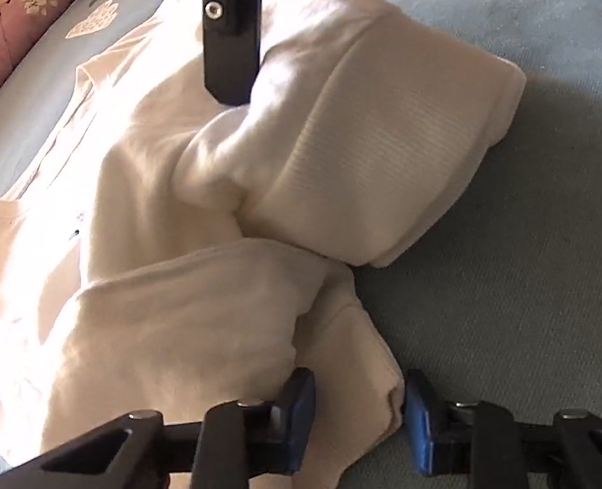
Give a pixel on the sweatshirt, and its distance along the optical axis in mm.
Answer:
(353, 386), 152 mm

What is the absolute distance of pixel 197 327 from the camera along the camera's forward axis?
0.14 m

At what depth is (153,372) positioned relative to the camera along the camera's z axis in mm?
133

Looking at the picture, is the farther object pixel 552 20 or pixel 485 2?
pixel 485 2

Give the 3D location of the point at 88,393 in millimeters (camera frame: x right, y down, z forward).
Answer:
(-65, 43, 133)

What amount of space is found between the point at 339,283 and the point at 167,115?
83 millimetres

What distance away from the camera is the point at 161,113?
15.5cm

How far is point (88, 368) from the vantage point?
0.13m

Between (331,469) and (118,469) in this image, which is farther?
(331,469)

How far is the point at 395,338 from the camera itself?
16.9 centimetres

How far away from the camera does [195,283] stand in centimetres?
13.7

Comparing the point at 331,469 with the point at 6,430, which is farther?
the point at 6,430

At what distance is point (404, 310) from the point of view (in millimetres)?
173

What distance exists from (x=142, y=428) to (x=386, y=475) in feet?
0.30

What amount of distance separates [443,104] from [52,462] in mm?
135

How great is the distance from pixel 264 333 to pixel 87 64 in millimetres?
400

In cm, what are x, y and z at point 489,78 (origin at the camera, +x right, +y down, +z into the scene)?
(5.9, -5.4, 14.2)

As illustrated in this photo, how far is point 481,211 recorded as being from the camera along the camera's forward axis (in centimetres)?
17.7
